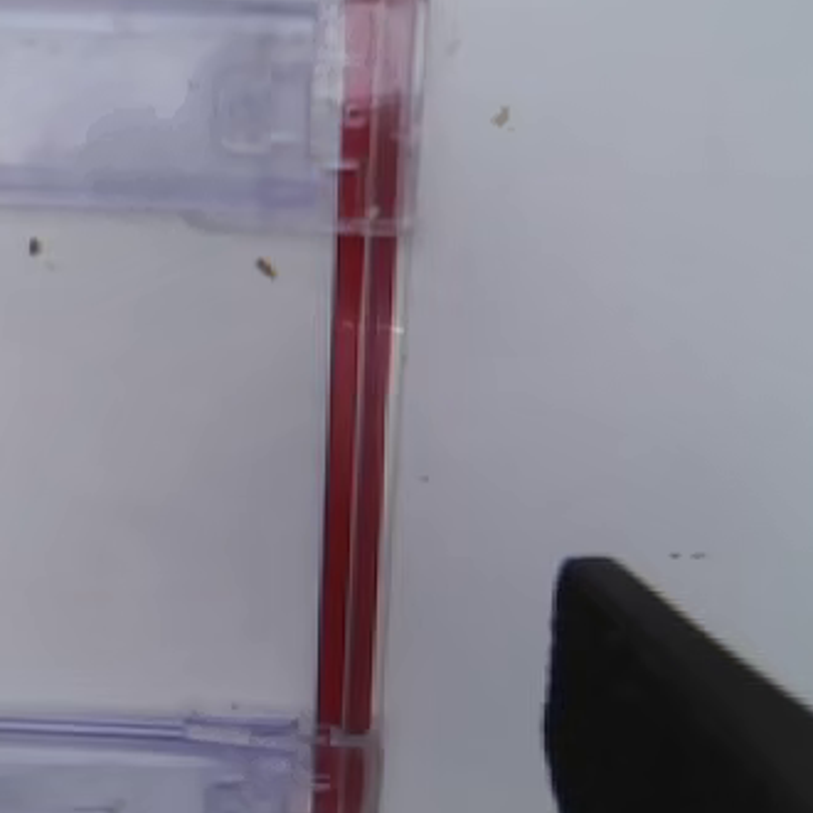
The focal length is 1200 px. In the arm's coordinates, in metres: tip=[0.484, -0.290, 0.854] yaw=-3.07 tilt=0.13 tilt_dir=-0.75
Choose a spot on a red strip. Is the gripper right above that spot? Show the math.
Red strip: pixel (373, 257)
Where the gripper would land: (280, 370)
Gap right in the picture ≈ 0.014 m
Gap up in the picture ≈ 0.020 m
Picture right, in the arm's axes = (cos(yaw), sin(yaw)) = (cos(-3.07), sin(-3.07)) = (-0.997, -0.072)
Picture up, in the arm's axes = (-sin(yaw), cos(yaw)) = (0.072, -0.997)
Move = gap right * picture right + gap up * picture up = 0.014 * (-0.997, -0.072) + 0.020 * (0.072, -0.997) = (-0.013, -0.021) m
Target = tip + move = (0.484, -0.290) + (-0.013, -0.021) = (0.471, -0.311) m
Length of the move = sqrt((-0.013)^2 + (-0.021)^2) = 0.025 m
Lined up (within 0.02 m)? 0.025 >= 0.02, so no
